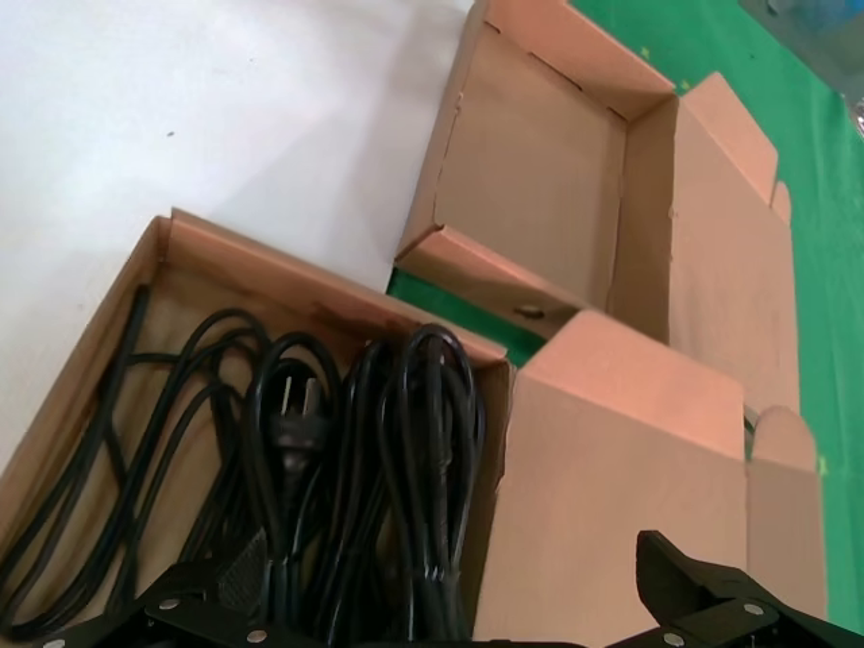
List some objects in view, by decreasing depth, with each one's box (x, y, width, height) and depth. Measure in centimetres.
brown cardboard box: [397, 0, 402, 412], 42.5 cm
brown cardboard box: [0, 215, 824, 430], 30.1 cm
black power cable: [0, 288, 485, 357], 24.1 cm

